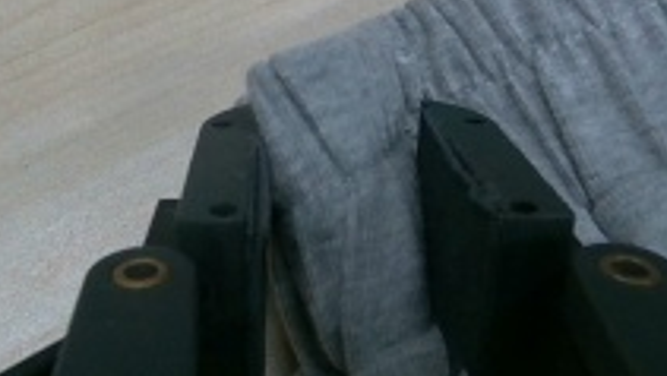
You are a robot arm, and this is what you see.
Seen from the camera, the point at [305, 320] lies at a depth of 0.099 metres.
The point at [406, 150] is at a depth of 0.103 metres.
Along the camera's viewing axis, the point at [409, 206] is 0.099 metres out.
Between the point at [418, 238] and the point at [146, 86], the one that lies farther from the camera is the point at [146, 86].
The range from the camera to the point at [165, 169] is 0.121 metres.
